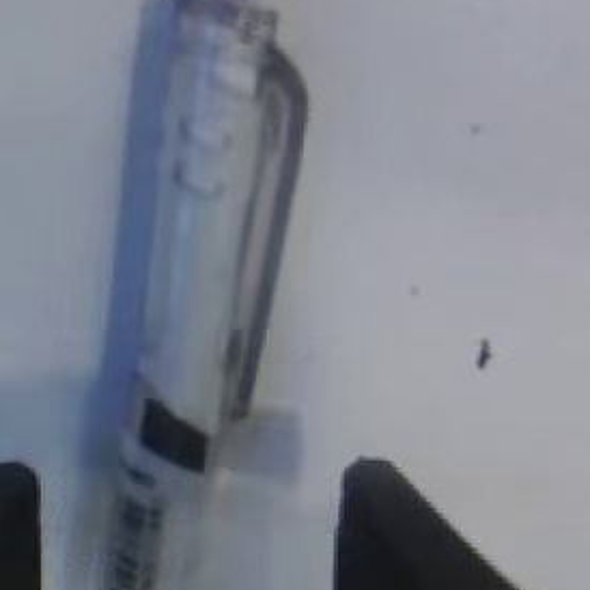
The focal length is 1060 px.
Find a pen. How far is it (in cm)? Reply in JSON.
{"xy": [235, 102], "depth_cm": 10.6}
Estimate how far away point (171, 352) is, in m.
0.116
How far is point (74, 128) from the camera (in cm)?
11.4
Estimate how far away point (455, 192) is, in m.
0.121
